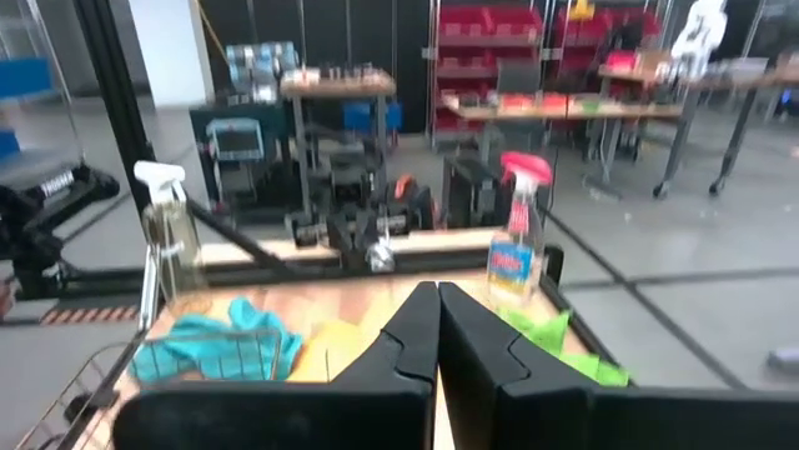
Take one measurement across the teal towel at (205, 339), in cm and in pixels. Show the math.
True size ≈ 22.1 cm
Edges: (154, 341), (301, 337)
Size in the image = √((301 - 154)² + (341 - 337)²) = 147 px
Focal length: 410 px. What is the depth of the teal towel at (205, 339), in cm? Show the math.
Depth = focal length · true size / size in the image = 410 · 22.1 / 147 = 61.6 cm
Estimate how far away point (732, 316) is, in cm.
200.6
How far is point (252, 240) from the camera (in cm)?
79.0
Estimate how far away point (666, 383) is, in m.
1.61
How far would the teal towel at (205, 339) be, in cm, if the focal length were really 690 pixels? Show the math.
Depth = focal length · true size / size in the image = 690 · 22.1 / 147 = 103.7 cm
